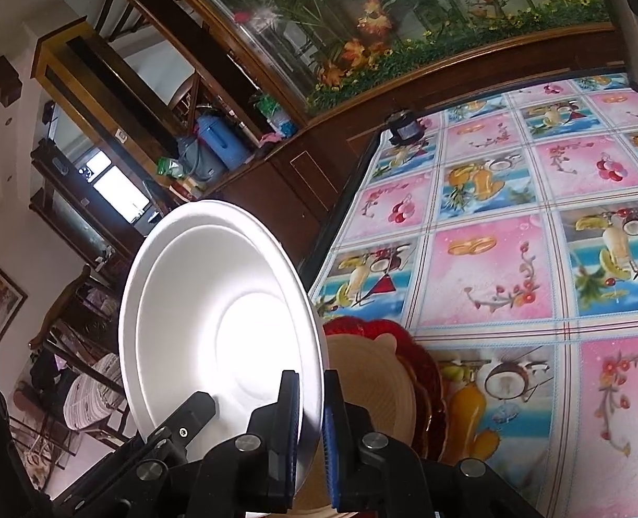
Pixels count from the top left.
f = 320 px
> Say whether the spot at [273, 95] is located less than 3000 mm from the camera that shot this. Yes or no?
Yes.
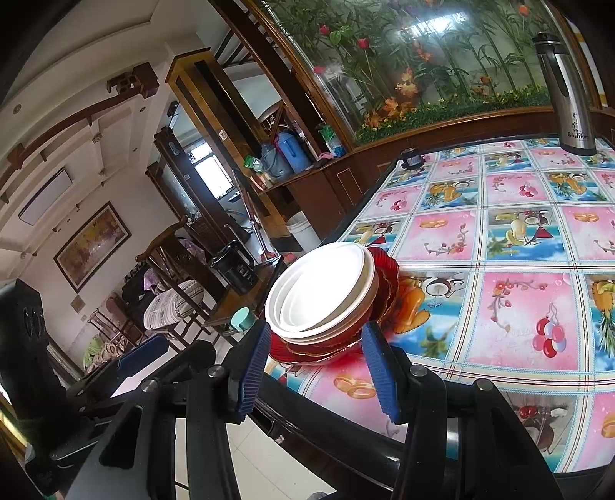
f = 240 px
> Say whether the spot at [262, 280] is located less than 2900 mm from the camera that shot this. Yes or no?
Yes.
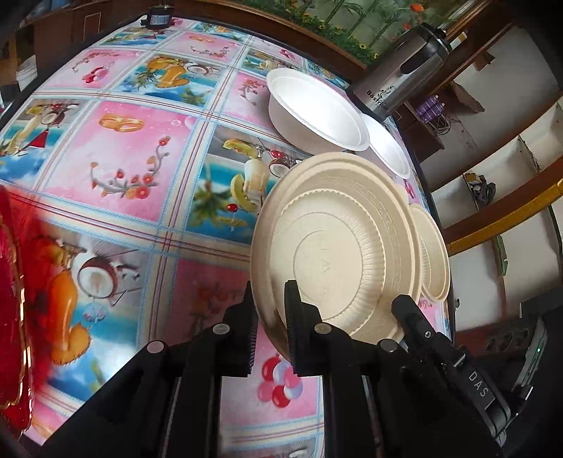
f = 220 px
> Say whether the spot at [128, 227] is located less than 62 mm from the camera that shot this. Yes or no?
No.
